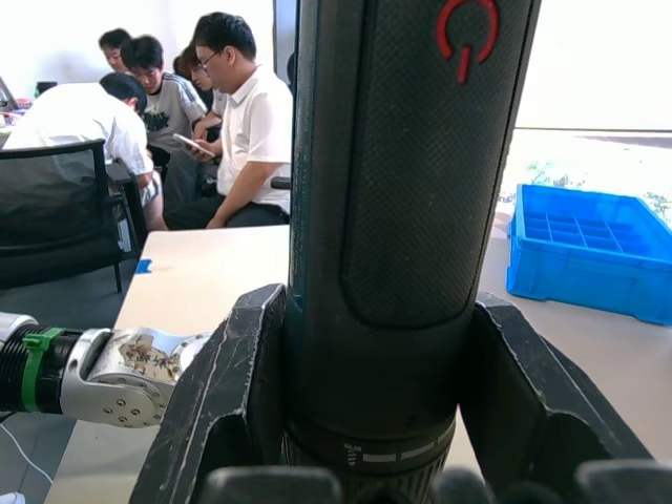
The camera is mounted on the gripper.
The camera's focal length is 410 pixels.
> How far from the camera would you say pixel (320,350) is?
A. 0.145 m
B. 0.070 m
B.
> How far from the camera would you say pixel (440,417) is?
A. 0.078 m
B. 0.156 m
A.
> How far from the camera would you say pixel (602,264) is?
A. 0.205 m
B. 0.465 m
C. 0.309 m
B.
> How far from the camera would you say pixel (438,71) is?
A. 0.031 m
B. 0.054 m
B.
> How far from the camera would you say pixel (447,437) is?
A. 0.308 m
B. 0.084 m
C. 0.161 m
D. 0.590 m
B.
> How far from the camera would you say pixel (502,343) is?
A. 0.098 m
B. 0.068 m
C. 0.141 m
B.
